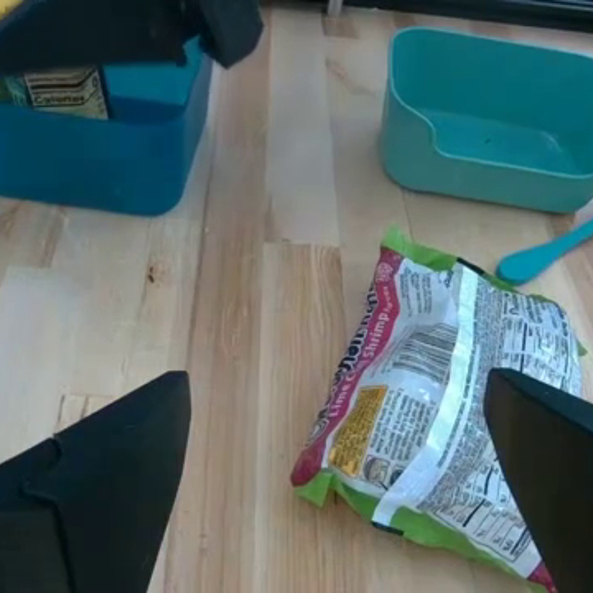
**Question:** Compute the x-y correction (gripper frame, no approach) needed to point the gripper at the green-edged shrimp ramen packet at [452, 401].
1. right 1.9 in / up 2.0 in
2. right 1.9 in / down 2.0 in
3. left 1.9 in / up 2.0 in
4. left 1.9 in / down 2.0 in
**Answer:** 2

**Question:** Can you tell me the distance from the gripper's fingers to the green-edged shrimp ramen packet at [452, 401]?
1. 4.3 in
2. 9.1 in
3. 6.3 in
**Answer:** 1

